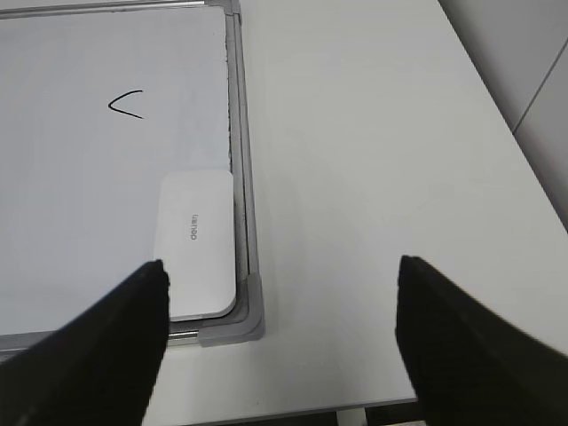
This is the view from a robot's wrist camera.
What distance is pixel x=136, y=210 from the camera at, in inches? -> ~15.3 inches.
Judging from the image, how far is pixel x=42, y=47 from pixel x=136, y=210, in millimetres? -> ~285 millimetres.
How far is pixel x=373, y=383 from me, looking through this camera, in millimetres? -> ~307 millimetres.
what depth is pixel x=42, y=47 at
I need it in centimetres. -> ~52.7 centimetres.
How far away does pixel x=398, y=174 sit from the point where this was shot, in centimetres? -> ~41.7 centimetres.
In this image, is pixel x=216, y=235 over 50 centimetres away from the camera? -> No.
